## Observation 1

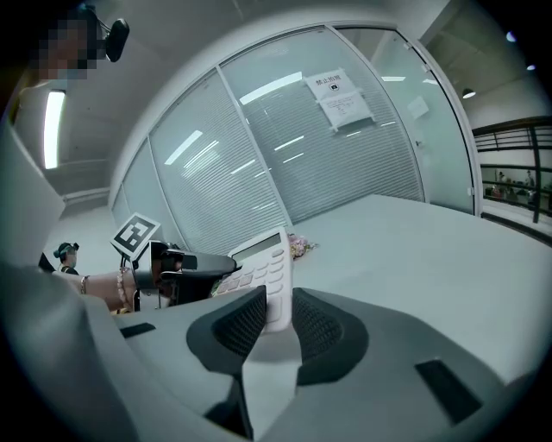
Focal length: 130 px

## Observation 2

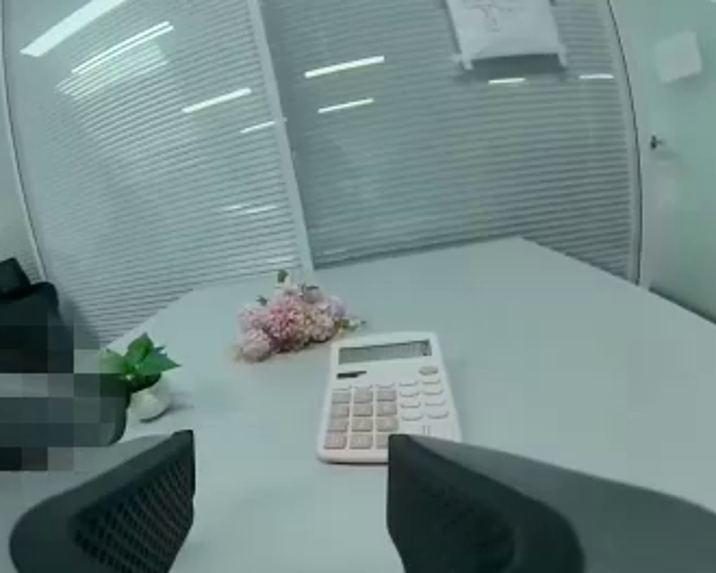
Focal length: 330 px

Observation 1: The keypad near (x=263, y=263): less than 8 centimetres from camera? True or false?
false

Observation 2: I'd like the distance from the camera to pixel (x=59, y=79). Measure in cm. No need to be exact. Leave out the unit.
75

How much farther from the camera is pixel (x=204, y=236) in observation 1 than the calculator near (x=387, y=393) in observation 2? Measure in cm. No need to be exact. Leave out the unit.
83

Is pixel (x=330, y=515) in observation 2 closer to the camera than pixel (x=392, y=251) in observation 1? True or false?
true

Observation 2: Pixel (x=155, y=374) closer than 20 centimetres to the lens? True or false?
false

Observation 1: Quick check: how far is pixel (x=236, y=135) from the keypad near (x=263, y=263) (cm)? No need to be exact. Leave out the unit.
105

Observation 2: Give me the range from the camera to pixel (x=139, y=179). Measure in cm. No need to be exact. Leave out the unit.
89

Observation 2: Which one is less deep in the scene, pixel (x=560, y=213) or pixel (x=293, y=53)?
pixel (x=293, y=53)

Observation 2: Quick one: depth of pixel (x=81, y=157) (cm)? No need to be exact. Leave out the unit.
85

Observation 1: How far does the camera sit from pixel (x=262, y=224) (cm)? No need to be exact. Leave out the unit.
101

